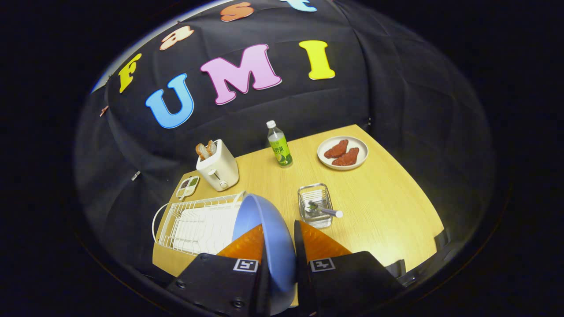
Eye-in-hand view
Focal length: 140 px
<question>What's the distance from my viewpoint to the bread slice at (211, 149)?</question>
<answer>53.2 cm</answer>
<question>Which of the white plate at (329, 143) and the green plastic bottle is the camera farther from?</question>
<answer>The white plate</answer>
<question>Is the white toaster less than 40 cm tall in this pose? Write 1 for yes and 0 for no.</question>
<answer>1</answer>
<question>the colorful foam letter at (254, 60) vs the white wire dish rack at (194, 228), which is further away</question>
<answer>The colorful foam letter</answer>
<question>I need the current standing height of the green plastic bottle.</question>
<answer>20.8 cm</answer>
